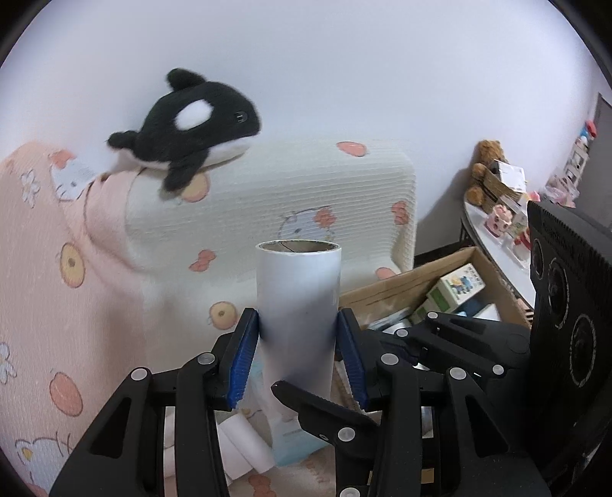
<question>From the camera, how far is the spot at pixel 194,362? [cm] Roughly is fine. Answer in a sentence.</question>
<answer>In camera coordinates, the spot at pixel 194,362 has a depth of 7 centimetres.</answer>
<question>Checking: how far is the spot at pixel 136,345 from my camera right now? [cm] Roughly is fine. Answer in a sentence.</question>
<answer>The image puts the spot at pixel 136,345 at a depth of 34 centimetres.</answer>
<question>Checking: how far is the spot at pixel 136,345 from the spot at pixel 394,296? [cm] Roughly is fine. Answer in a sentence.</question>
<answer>As the crow flies, the spot at pixel 136,345 to the spot at pixel 394,296 is 45 centimetres.</answer>
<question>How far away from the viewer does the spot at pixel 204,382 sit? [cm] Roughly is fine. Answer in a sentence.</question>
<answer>Along the camera's viewing axis, the spot at pixel 204,382 is 7 centimetres out.</answer>
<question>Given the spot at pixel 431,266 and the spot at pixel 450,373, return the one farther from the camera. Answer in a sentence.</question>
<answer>Ranking the spot at pixel 431,266 and the spot at pixel 450,373 by depth, the farther comes out as the spot at pixel 431,266.</answer>
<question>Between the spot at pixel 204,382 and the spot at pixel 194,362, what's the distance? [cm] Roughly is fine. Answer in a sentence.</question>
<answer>Measured point to point, the spot at pixel 204,382 and the spot at pixel 194,362 are 1 centimetre apart.</answer>
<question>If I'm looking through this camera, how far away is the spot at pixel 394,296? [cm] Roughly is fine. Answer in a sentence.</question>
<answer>The distance between the lens and the spot at pixel 394,296 is 28 centimetres.</answer>
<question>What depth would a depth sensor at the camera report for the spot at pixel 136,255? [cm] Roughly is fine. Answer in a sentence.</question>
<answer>The camera sees the spot at pixel 136,255 at a depth of 32 centimetres.</answer>
